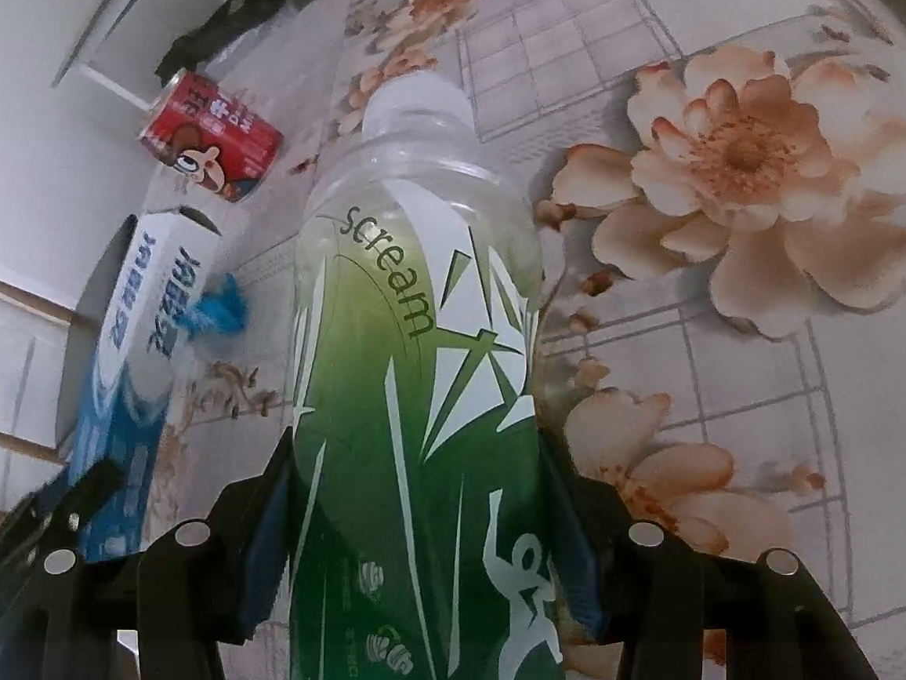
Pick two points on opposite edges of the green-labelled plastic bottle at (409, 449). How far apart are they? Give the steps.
True size ≈ 4.8 cm
Edges: (293, 449), (540, 449)
Size in pixels = 540 - 293 = 247 px
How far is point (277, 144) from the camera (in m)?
0.308
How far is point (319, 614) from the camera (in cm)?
7.4
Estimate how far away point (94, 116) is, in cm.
127.3
